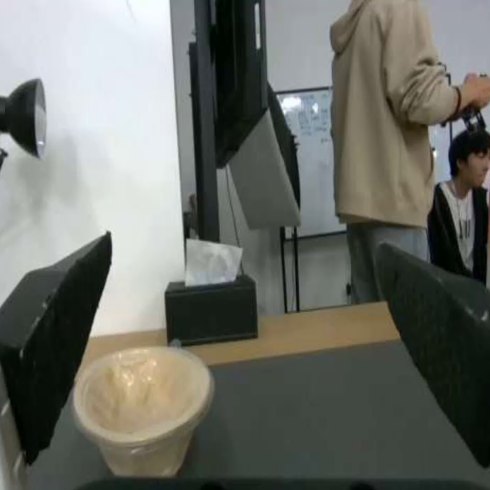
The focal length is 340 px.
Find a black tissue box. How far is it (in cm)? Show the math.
Location: (215, 312)
Edge pixels: (165, 315), (256, 306)
Size in the image = √((256 − 165)² + (315 − 306)²) = 91 px
Actual size ≈ 19.5 cm
Distance from the camera = focal length × actual size / size in the image = 340 × 19.5 / 91 = 72.9 cm
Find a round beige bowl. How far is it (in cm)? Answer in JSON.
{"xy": [142, 400], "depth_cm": 45.6}
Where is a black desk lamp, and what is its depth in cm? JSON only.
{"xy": [17, 113], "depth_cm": 67.5}
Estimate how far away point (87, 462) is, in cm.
41.6
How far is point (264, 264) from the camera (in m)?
3.083
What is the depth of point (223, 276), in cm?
77.6
